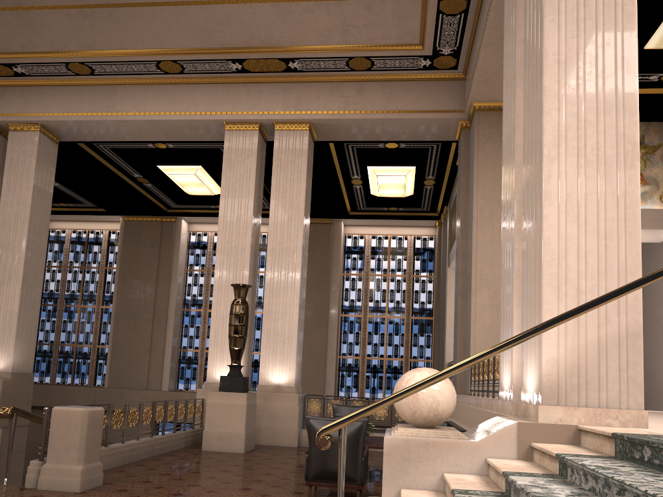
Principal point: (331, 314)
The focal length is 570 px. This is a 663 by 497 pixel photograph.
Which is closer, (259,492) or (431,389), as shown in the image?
(431,389)

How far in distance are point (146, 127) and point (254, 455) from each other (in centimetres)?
743

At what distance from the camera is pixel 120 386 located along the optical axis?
18.2 meters

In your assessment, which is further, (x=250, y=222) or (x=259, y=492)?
(x=250, y=222)

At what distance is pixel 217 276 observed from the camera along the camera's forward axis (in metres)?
11.3

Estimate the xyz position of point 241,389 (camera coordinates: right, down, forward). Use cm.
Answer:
(-149, 124, 941)

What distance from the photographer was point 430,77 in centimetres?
1108

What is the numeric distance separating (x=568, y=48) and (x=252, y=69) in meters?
8.09

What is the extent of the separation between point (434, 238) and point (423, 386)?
15267mm

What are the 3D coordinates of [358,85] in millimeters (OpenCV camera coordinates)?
(530, -4512, 11242)

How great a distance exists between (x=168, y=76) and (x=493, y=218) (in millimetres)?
7130

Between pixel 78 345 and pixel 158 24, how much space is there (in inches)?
484

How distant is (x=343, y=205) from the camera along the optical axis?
54.5 feet

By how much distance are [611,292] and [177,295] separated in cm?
1646

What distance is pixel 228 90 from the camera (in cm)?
1154

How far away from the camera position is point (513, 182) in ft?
17.8

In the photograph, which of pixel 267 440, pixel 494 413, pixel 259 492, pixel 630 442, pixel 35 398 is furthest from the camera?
pixel 35 398

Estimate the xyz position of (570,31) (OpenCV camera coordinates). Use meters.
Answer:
(1.85, -2.19, 4.42)

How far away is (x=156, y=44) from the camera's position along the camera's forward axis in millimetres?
10689

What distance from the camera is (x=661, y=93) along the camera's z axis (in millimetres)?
9902

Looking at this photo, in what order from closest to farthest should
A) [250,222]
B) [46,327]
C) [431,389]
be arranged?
[431,389] < [250,222] < [46,327]

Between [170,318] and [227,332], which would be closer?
[227,332]

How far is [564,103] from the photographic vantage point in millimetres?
4361
